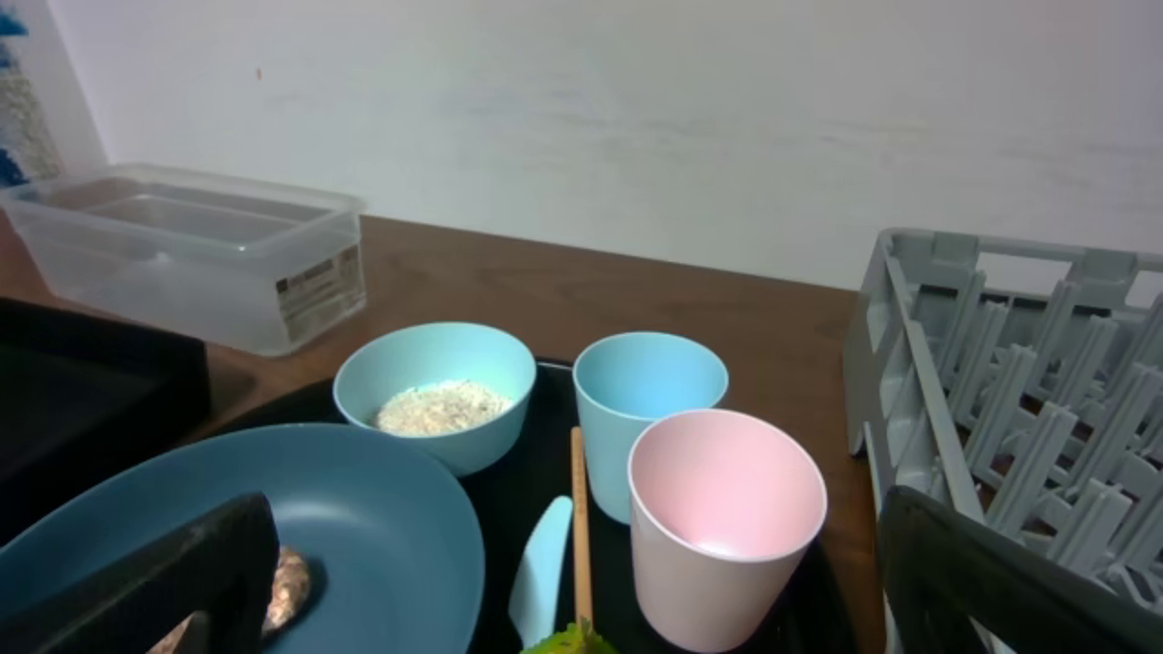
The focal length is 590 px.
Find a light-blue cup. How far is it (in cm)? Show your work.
Position in the image: (647, 375)
Edge pixels: (587, 460), (680, 337)
Apparent span = √((680 - 587)² + (460 - 337)²) = 154 px
Actual span ≈ 8.1 cm
Depth = focal length · actual span / apparent span = 590 · 8.1 / 154 = 31.0 cm
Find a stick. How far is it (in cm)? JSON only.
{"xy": [584, 593], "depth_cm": 27.1}
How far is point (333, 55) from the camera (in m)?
0.673
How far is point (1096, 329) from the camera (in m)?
0.348
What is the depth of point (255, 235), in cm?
56.6
